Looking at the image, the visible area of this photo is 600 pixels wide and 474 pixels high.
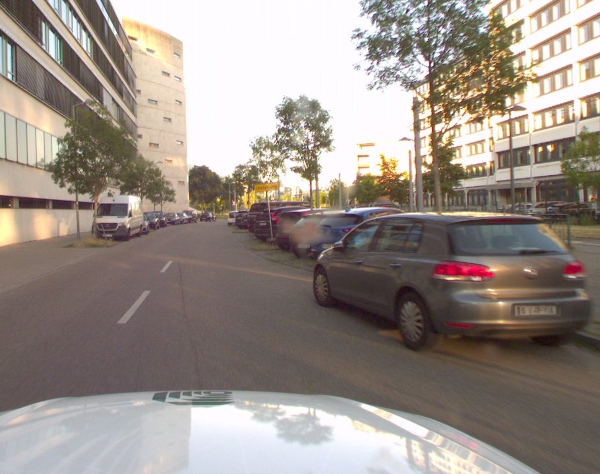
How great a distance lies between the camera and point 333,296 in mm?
7949

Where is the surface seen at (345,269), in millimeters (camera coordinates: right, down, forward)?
(558, 439, 7243)

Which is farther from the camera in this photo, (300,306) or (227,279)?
(227,279)

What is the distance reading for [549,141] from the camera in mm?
52545

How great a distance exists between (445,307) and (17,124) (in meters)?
24.5

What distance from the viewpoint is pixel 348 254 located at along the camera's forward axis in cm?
715

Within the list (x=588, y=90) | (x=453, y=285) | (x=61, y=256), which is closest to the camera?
(x=453, y=285)

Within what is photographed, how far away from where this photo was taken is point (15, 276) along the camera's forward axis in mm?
10857

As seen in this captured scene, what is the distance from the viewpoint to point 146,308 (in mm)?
7446

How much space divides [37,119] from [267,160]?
17.6 m

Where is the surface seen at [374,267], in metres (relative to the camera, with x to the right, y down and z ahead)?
(0.83, 0.36, 6.48)

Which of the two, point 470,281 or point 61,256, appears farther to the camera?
point 61,256

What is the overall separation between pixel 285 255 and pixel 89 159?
10140mm

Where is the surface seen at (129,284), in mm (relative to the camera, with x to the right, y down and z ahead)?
(-3676, 1028, 9988)

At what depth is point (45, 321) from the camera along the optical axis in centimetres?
638

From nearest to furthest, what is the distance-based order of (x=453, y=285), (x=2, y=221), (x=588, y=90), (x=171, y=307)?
1. (x=453, y=285)
2. (x=171, y=307)
3. (x=2, y=221)
4. (x=588, y=90)

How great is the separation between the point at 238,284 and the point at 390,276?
4.80 meters

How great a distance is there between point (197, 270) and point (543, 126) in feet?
161

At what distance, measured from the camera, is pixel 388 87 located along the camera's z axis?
12.6m

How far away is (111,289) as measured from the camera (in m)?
9.26

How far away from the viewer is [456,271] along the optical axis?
535 cm

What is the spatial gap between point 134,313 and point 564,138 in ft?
169

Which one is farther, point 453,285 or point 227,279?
point 227,279
